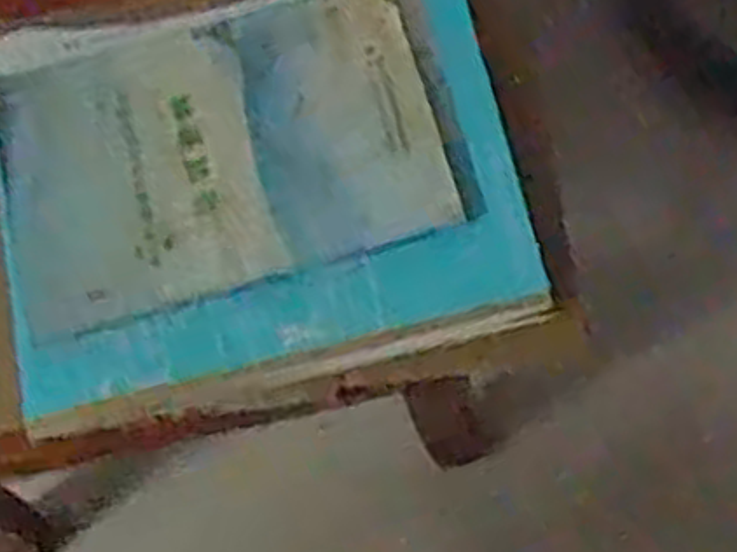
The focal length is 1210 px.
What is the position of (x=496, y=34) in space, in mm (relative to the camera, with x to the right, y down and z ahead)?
(83, -157, 785)

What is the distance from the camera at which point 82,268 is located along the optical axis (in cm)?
54.8

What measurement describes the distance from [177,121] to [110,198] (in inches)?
1.87

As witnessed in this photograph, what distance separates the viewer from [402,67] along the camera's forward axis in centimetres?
57.3

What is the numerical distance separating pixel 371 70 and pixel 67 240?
6.35 inches

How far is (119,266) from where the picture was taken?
551 millimetres

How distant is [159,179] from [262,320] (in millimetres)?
85

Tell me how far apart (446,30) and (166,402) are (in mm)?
225

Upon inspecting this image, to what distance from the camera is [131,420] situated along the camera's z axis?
0.55m

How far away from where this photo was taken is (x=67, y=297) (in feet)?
1.78

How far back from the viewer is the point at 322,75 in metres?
0.57

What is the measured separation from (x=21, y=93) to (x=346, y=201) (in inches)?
6.41

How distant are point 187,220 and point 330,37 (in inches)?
4.37

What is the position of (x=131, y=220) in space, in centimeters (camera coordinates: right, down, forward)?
(-10.9, -2.5, 55.8)

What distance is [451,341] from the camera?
1.806 ft

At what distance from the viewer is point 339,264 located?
54.2 cm

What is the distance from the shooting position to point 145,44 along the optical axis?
0.58m

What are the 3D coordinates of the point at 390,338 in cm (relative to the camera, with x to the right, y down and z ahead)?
(1.0, 2.8, 54.2)
